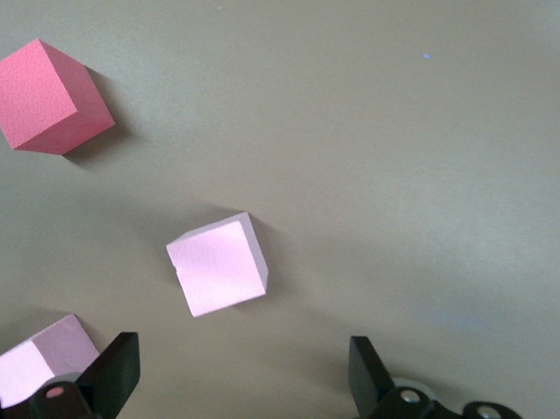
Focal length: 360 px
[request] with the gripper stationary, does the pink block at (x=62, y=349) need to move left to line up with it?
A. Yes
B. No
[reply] B
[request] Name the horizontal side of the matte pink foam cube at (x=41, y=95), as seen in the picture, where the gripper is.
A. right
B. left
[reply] A
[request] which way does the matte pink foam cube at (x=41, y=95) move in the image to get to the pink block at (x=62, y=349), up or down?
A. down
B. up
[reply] A
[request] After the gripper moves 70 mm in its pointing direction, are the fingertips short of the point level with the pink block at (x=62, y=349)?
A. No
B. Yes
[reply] B
